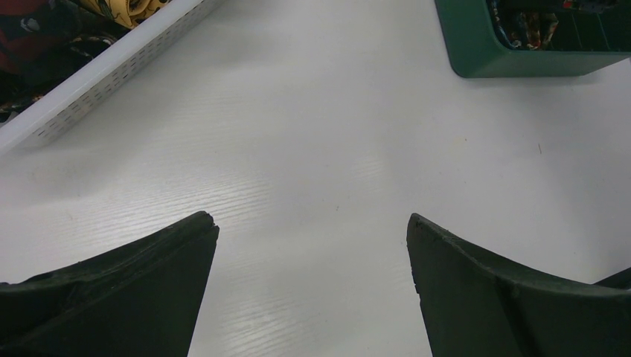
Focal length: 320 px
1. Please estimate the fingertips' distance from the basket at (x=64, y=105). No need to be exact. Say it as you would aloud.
Nineteen centimetres.
